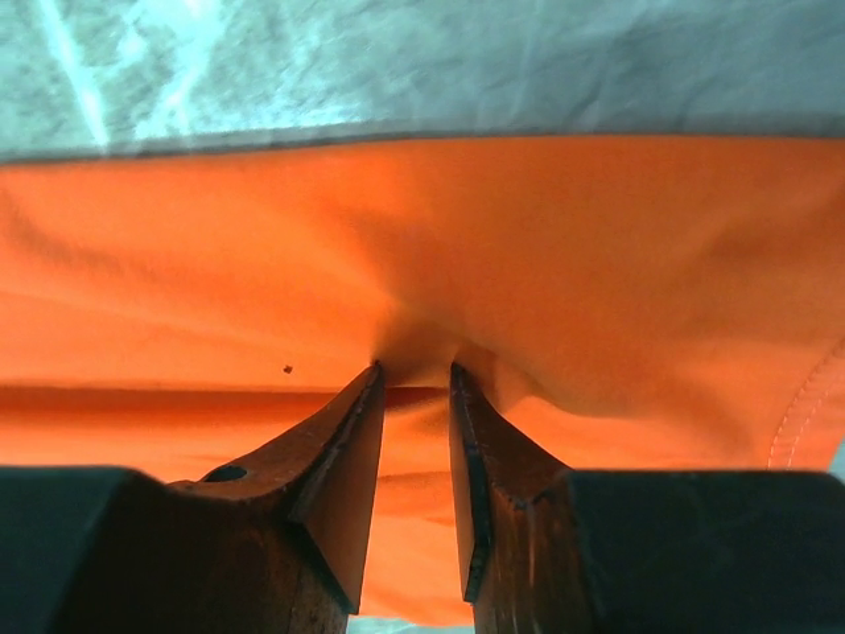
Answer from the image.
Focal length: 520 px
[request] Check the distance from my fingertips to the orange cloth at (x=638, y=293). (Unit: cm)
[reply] Roughly 6.5 centimeters.
